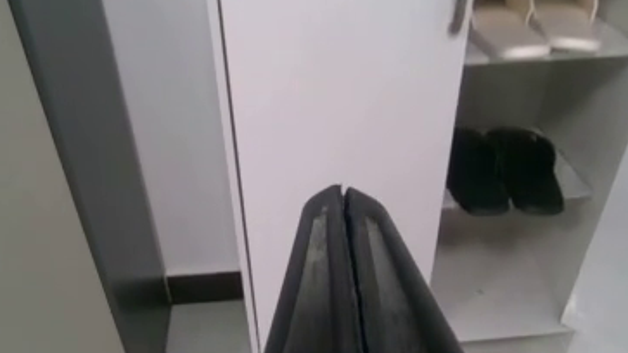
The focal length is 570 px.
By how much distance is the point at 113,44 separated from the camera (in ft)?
2.435

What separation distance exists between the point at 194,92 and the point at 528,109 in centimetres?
47.1

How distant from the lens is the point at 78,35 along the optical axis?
2.025 ft

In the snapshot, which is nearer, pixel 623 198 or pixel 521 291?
pixel 623 198

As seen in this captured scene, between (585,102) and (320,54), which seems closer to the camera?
(320,54)

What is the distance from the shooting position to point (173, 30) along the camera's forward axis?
2.429ft

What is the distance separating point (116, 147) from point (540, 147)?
53.8cm

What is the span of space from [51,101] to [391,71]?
1.036 ft

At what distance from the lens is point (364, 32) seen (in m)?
0.512

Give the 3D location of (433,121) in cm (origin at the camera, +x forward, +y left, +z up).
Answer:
(56.3, -11.6, 5.2)

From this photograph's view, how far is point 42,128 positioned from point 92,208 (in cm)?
11.1

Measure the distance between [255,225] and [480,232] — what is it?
0.438m

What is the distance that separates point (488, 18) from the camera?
634 millimetres

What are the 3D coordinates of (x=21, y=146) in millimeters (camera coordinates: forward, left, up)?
(538, 281, 29)

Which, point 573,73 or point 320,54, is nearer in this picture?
point 320,54

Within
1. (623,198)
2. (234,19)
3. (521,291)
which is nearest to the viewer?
(234,19)

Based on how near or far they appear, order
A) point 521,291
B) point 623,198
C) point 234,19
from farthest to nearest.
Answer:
1. point 521,291
2. point 623,198
3. point 234,19

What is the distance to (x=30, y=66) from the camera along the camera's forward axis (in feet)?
1.650

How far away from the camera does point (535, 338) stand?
75.8 cm

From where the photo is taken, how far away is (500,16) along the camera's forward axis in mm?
636

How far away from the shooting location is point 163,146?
821mm

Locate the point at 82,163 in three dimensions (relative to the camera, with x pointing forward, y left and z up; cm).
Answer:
(59.0, 24.4, 1.3)

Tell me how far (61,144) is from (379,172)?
316 mm
